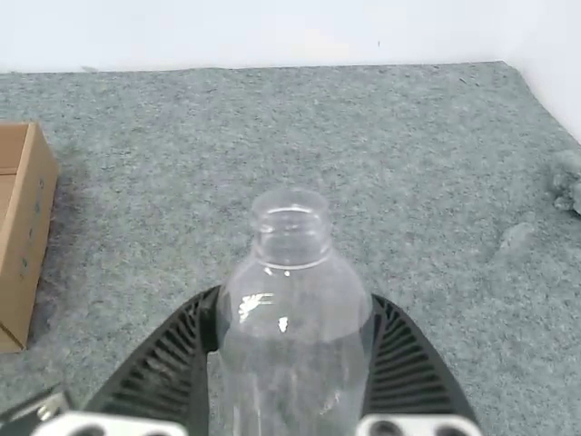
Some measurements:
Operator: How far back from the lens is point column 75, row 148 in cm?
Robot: 36.1 cm
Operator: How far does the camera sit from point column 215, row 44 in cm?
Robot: 45.1 cm
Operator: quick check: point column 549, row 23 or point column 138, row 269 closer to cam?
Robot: point column 138, row 269
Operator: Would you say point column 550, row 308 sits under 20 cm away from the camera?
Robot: no
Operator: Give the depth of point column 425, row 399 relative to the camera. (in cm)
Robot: 8.3 cm
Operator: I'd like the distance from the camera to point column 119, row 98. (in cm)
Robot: 41.4 cm
